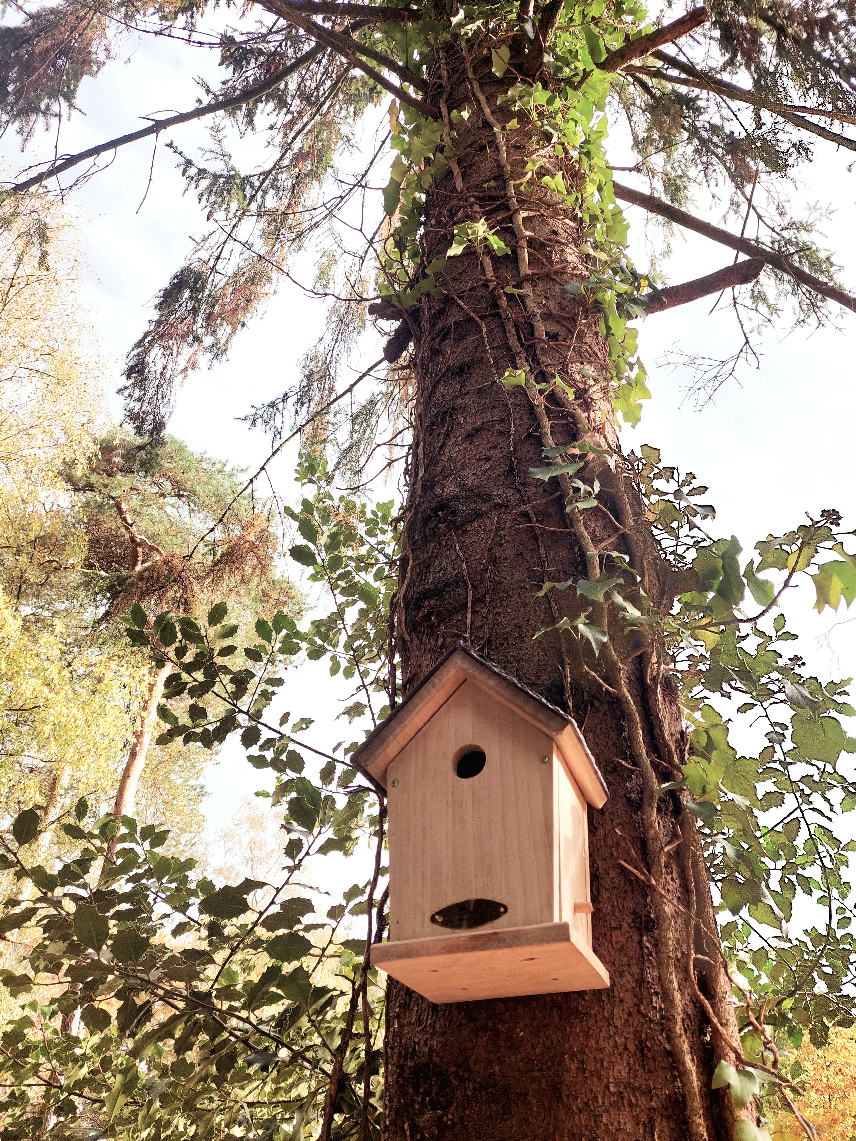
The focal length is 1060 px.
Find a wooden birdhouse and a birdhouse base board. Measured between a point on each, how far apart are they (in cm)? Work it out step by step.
Wooden birdhouse: pixel (484, 836), depth: about 76.0 cm
Birdhouse base board: pixel (493, 964), depth: about 71.4 cm
Offset in the image plane: about 7.4 cm
Depth offset = 76.0 - 71.4 = 4.6 cm
Distance = sqrt(offset in the image plane^2 + depth offset^2) = sqrt(7.4^2 + 4.6^2) = 8.7 cm
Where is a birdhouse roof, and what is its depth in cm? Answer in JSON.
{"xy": [501, 693], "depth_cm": 78.9}
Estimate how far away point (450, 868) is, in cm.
76.1
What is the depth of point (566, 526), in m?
0.98
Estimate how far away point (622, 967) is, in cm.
77.2
